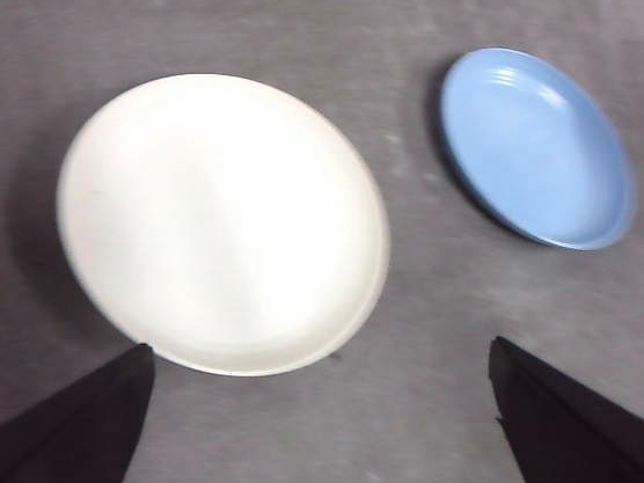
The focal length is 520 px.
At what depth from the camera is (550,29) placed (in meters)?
0.589

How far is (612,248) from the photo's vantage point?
1.591 feet

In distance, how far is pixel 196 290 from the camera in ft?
1.063

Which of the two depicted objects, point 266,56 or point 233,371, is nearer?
point 233,371

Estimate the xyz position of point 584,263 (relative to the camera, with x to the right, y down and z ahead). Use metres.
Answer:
(0.230, 0.019, 0.464)

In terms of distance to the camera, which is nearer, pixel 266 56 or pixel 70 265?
pixel 70 265

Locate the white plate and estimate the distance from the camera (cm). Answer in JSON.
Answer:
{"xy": [222, 224], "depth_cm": 34.9}

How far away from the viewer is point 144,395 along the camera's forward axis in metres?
0.118

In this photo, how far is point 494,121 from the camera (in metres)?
0.483

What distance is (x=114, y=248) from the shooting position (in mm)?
309

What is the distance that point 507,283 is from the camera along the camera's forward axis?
422 mm

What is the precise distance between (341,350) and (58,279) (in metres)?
0.176

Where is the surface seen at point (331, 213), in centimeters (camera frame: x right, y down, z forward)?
(0.7, -2.0, 37.7)

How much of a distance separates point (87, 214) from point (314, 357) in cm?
15.5

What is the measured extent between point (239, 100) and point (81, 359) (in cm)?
19.8

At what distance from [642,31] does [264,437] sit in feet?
2.248

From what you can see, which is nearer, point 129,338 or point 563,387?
point 563,387

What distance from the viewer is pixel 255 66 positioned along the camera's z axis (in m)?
0.411
